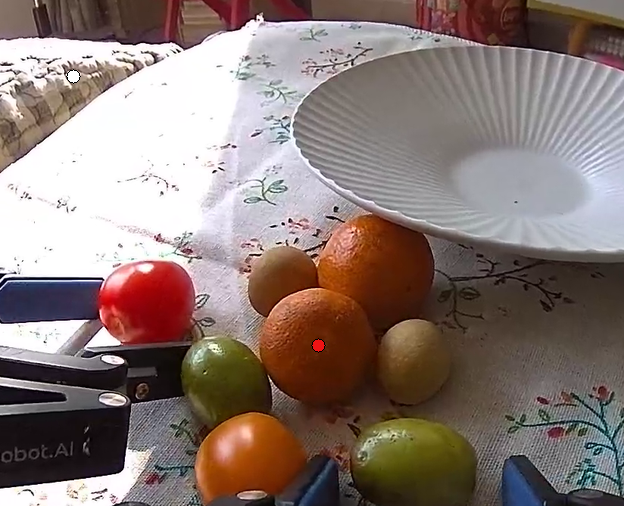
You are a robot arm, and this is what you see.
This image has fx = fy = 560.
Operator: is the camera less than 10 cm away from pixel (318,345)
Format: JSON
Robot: {"value": false}
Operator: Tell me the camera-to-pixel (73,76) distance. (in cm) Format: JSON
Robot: {"value_cm": 41.5}
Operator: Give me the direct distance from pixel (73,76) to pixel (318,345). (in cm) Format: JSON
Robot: {"value_cm": 36.2}
